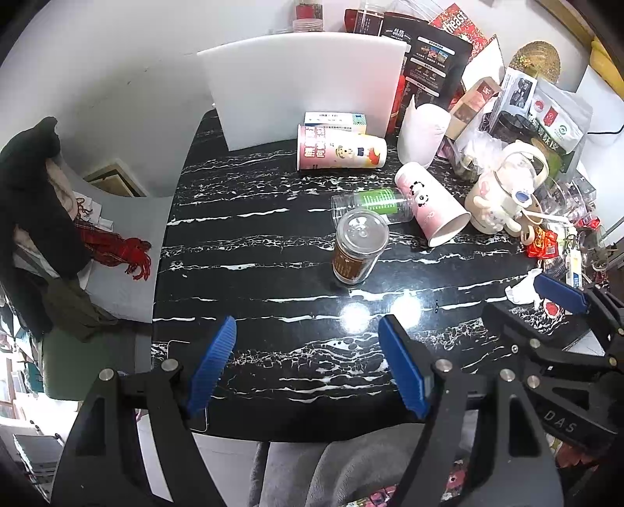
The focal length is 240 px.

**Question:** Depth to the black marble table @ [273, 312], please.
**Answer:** 34.7 centimeters

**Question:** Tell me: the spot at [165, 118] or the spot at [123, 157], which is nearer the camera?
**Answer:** the spot at [165, 118]

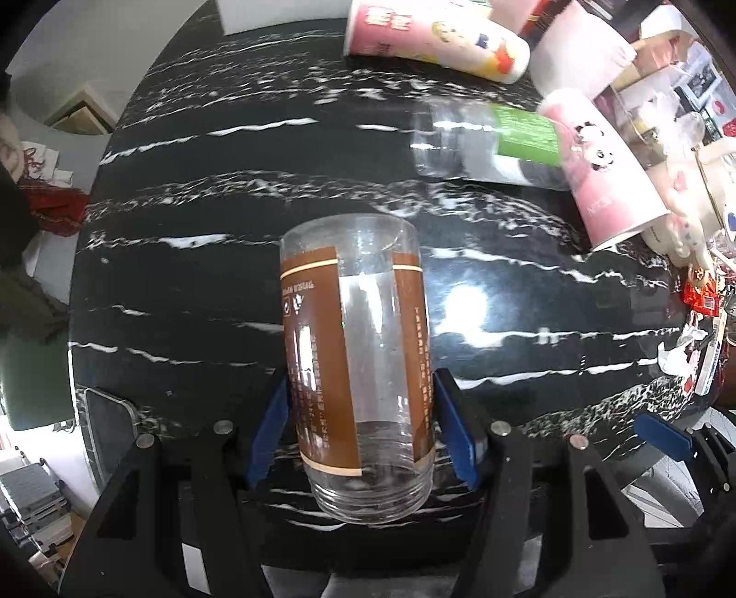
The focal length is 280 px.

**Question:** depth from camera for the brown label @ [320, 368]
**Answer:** 9.0 centimeters

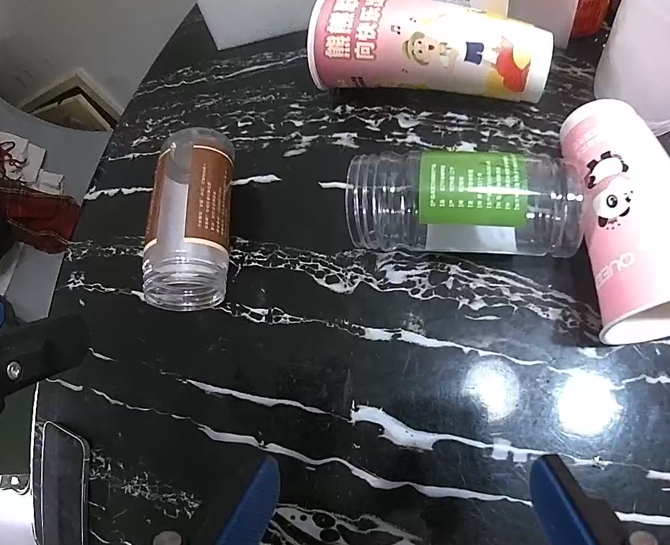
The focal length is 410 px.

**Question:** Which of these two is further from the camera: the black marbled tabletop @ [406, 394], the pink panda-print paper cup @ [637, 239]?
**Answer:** the black marbled tabletop

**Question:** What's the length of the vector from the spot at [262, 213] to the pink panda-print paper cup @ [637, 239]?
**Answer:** 24.4 centimeters

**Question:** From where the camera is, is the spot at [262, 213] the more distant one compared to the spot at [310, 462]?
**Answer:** yes

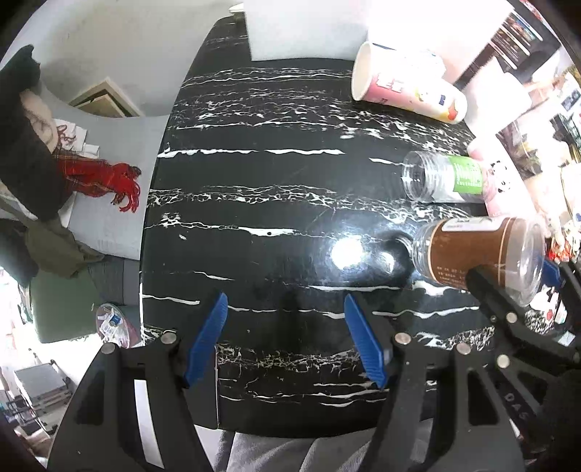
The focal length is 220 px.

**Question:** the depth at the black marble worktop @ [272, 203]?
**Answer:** 24.7 centimeters

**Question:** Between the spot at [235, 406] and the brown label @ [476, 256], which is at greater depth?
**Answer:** the spot at [235, 406]

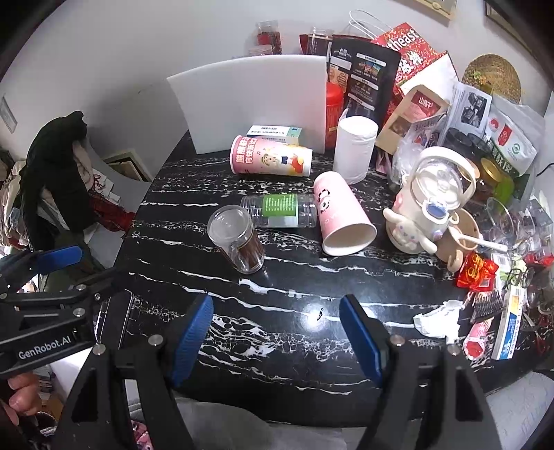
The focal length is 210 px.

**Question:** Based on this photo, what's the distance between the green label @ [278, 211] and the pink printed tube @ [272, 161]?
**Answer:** 12.6 centimeters

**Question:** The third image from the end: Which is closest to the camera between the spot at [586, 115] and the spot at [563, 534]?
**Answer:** the spot at [563, 534]

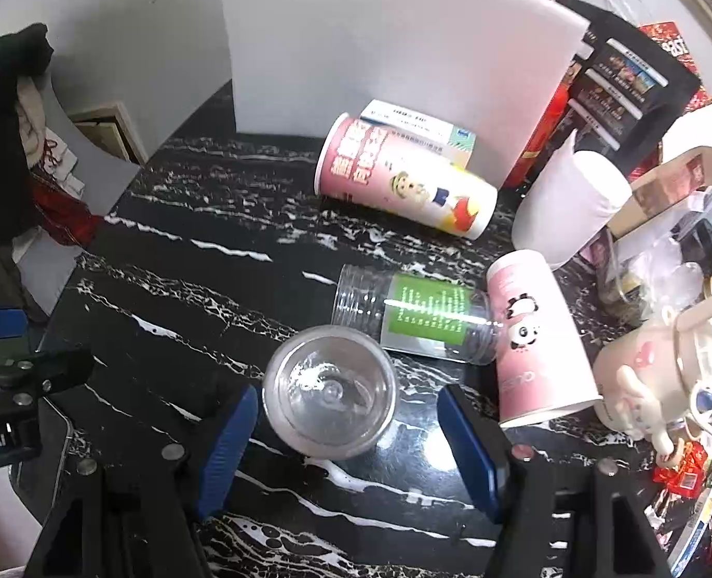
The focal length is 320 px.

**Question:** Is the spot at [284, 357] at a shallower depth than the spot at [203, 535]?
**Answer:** yes

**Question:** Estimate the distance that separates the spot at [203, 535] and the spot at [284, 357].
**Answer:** 19.6 centimeters

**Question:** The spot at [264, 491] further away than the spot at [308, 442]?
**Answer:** yes

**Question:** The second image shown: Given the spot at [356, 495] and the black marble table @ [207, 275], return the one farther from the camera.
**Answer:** the black marble table @ [207, 275]

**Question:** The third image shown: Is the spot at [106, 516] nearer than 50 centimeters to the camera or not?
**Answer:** yes

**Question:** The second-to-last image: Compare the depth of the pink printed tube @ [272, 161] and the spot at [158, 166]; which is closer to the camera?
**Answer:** the pink printed tube @ [272, 161]

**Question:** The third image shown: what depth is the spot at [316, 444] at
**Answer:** 23.3 centimeters

